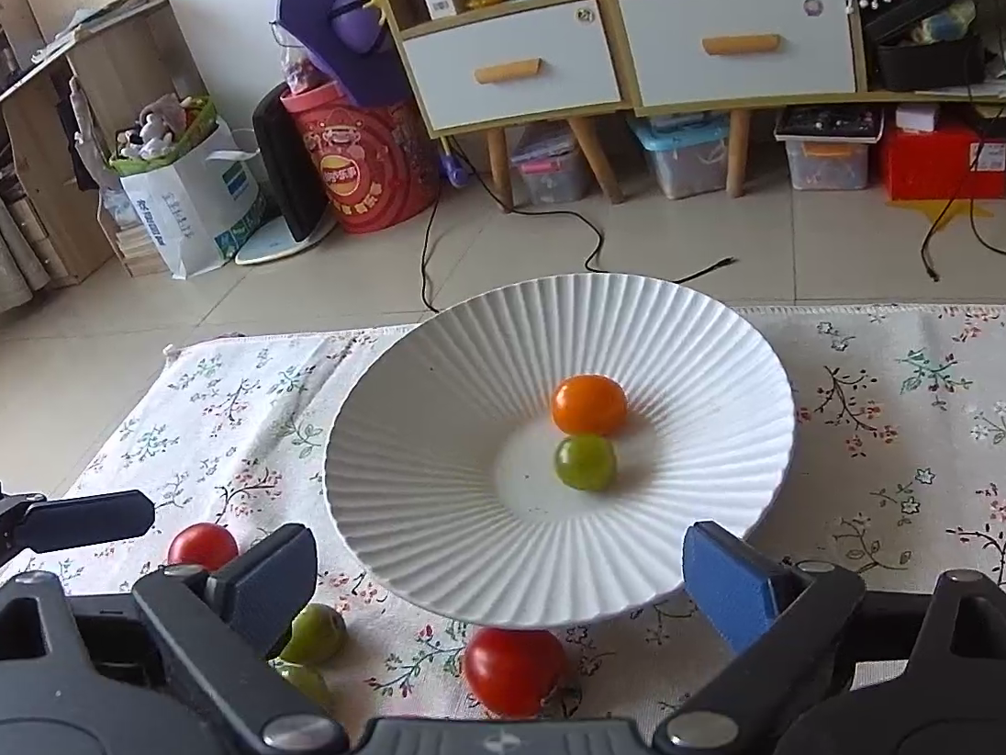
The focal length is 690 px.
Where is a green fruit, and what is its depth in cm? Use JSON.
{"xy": [584, 460], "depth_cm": 28.7}
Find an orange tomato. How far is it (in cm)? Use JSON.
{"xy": [584, 401], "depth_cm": 30.8}
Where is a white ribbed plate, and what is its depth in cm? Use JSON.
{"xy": [446, 497], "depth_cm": 30.3}
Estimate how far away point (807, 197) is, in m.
1.064
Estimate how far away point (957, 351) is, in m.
0.296
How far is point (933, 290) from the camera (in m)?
0.802
